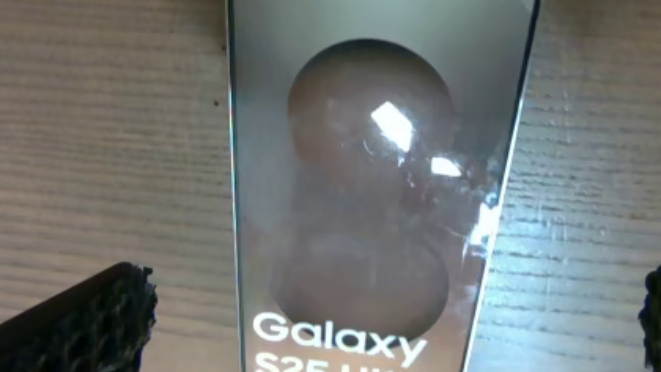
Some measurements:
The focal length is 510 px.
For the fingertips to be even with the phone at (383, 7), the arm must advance 5.2 centimetres.
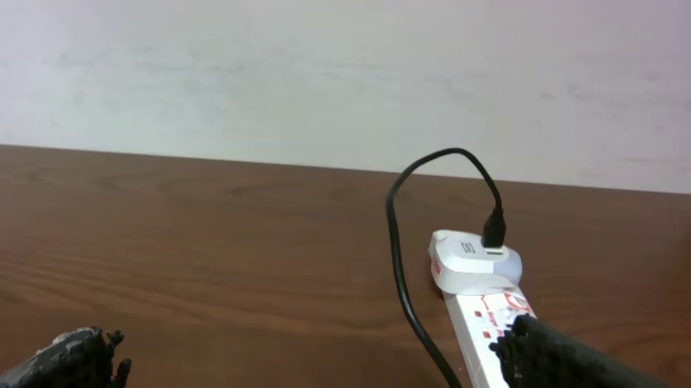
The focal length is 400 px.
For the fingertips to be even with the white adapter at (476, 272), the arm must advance 19.9 centimetres.
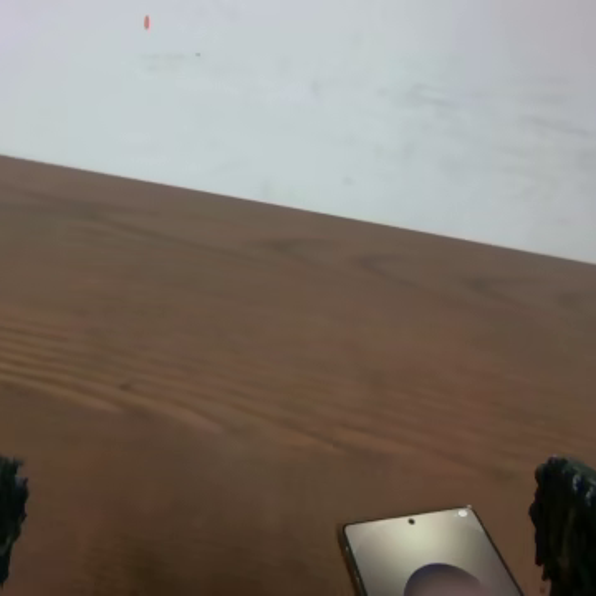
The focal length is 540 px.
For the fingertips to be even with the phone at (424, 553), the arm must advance 10.9 centimetres.
